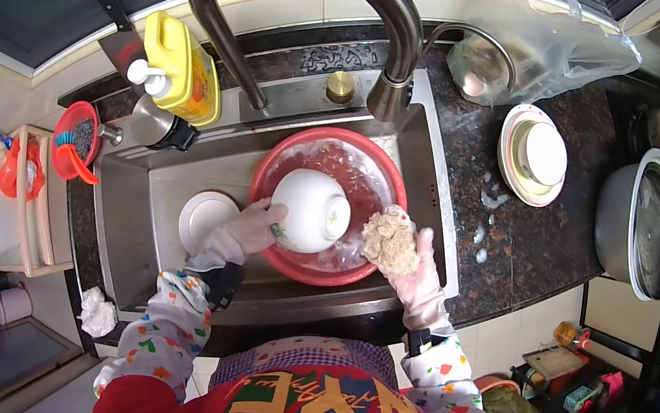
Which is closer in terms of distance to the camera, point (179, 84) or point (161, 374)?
point (161, 374)

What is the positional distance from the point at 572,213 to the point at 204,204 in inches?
35.45

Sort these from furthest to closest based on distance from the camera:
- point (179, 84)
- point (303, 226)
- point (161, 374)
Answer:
point (303, 226), point (179, 84), point (161, 374)

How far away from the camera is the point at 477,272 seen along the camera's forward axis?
0.51 meters

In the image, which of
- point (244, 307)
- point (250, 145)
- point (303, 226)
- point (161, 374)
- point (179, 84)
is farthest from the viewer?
point (250, 145)

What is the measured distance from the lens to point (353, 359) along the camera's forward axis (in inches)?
14.84

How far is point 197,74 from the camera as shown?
0.38m

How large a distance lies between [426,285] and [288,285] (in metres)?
0.50

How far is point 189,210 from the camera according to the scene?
694 millimetres

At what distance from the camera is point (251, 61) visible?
0.51m

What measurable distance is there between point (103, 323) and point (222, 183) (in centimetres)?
46.3

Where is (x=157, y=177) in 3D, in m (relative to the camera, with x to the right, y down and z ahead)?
(-0.474, -0.077, 0.704)

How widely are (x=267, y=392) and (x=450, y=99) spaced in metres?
0.56

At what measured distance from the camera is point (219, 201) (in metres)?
0.70

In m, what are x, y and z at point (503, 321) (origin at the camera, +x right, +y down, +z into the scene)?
(0.876, 0.587, 1.217)

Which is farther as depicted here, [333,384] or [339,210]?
[339,210]

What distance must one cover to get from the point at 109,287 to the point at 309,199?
50.7cm

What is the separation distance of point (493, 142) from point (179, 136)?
2.027 feet

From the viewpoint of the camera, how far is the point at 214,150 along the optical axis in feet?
2.31

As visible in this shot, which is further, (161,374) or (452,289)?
(452,289)

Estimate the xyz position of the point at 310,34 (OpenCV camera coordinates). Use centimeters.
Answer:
(-3.5, -31.3, 46.9)

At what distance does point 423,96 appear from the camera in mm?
516

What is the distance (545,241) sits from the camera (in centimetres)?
51.0
